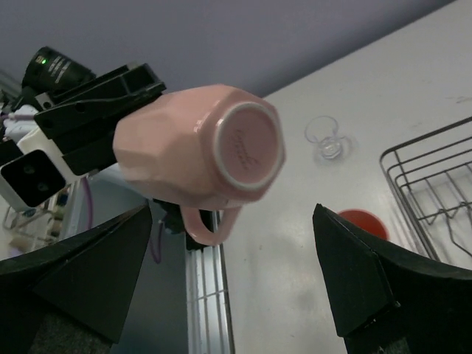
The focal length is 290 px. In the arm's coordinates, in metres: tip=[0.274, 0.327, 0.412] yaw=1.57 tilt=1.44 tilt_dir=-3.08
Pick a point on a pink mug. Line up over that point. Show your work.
Pink mug: at (202, 147)
Going straight down, the gripper lands at: (358, 306)
Offset right in the image ≈ -0.002 m
Offset up in the image ≈ 0.023 m
Image right, in the arm's axes = (cos(yaw), sin(yaw)) = (cos(1.57), sin(1.57)) = (0.001, 1.000)
Image up, in the arm's axes = (-sin(yaw), cos(yaw)) = (-1.000, 0.001)
Move = offset right × image right + offset up × image up = -0.002 × (0.001, 1.000) + 0.023 × (-1.000, 0.001) = (-0.023, -0.002) m
New position = tip + move = (0.274, 0.327) + (-0.023, -0.002) = (0.251, 0.325) m
Distance to move = √((-0.023)² + (-0.002)²) = 0.023 m
Already lined up (within 0.02 m)? 0.023 ≥ 0.02, so no
